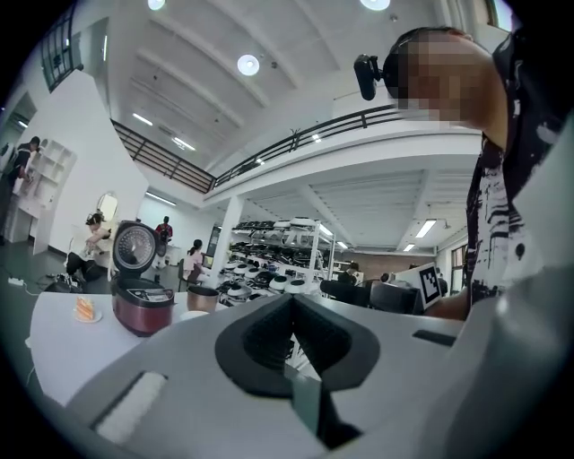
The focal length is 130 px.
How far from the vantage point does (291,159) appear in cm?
196.8

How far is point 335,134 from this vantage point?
88.98 inches

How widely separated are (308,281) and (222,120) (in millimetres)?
6800

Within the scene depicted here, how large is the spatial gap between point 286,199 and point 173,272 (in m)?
4.30

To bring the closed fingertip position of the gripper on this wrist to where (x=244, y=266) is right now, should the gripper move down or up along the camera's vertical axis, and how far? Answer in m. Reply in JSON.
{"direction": "down", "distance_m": 0.675}

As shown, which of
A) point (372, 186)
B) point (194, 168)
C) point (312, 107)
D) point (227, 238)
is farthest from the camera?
point (194, 168)

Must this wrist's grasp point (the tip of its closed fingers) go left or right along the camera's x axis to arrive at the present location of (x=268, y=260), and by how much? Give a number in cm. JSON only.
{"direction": "left", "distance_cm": 27.9}

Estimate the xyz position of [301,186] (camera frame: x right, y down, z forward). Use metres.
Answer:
(0.228, -0.731, 2.290)

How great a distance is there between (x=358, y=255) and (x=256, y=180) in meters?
6.29

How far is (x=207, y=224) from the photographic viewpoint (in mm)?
5603

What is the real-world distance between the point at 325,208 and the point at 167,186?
189.76 inches

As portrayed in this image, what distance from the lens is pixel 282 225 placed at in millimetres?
1975

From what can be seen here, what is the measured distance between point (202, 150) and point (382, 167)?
854.3 cm

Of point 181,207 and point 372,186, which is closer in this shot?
point 372,186

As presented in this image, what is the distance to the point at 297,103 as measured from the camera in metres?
3.60

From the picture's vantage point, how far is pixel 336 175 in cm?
174.9

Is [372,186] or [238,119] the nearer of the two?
[372,186]

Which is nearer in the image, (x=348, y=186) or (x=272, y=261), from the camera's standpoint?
(x=272, y=261)

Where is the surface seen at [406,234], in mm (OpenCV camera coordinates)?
(3636, 199, 3404)

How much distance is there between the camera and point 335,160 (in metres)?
1.62

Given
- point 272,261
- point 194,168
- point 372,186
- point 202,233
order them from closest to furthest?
1. point 272,261
2. point 372,186
3. point 194,168
4. point 202,233

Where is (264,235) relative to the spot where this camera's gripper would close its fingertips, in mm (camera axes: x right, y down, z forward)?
(-364, 53, 1835)

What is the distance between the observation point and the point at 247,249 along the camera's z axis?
2.33 m

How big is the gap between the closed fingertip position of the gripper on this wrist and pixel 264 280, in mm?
1988

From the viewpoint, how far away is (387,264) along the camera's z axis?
222.66 inches

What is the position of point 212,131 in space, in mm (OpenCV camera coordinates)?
(-3611, -4577, 5103)

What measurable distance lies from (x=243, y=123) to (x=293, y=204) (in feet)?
15.08
